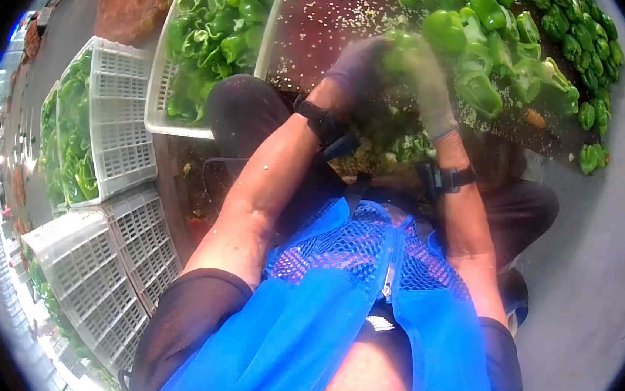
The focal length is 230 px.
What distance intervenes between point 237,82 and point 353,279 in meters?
0.29

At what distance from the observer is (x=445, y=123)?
10.50 inches

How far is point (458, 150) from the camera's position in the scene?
264mm

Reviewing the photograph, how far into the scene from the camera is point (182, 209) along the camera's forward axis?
0.77m

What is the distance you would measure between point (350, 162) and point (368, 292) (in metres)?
0.50

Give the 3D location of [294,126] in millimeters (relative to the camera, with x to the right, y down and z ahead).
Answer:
(-25, -91, 288)

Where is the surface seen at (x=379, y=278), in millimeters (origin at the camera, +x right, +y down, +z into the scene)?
(63, 80, 201)

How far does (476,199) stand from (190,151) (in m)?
0.89

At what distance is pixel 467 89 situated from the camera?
0.33 meters

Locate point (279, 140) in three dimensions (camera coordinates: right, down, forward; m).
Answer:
(-0.043, -0.072, 0.290)

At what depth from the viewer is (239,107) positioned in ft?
0.96

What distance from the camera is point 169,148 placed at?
0.69 m

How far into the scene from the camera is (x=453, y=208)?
0.930 ft

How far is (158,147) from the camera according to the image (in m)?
0.64

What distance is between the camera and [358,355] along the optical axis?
0.483ft

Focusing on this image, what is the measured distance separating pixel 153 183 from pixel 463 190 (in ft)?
2.81
